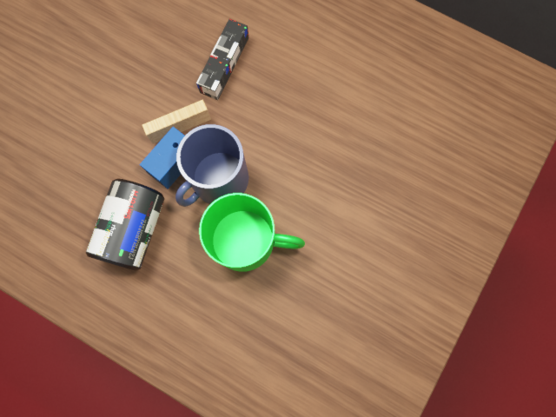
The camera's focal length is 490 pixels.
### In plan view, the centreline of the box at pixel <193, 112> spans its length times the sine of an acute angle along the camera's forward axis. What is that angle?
around 24 deg

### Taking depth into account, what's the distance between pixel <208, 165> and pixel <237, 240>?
around 12.0 cm

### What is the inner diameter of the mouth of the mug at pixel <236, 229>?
around 8.9 cm

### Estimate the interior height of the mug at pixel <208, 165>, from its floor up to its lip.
around 10.3 cm

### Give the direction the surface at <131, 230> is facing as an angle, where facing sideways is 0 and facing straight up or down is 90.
around 57 deg

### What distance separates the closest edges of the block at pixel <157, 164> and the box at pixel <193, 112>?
around 0.8 cm

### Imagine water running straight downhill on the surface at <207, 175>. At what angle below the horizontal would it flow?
around 0 deg

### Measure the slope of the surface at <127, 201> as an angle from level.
around 6 deg

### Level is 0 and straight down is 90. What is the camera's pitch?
around 78 deg

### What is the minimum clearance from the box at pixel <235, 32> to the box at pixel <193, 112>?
around 2.0 cm

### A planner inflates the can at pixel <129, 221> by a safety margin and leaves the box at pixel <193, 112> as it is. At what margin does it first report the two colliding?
around 7.4 cm

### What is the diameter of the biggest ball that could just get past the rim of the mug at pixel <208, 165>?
around 7.5 cm

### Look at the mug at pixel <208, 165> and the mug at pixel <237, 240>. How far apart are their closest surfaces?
around 1.1 cm

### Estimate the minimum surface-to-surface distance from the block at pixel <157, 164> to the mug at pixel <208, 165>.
around 0.7 cm

